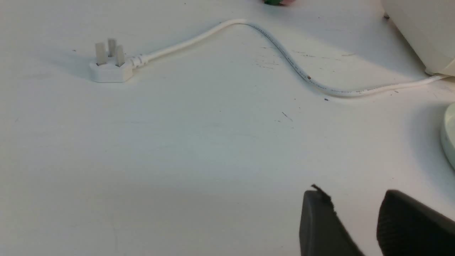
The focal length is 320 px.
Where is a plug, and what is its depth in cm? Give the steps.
Position in the image: (111, 70)
Edge pixels: (111, 38), (111, 82)
Size in the image = 82 - 38 = 44 px
Physical size ≈ 4.0 cm
Depth = focal length · physical size / size in the image = 320 · 4.0 / 44 = 29.1 cm
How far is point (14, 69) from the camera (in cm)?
26.4
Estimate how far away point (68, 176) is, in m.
0.208
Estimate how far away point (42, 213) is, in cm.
18.7
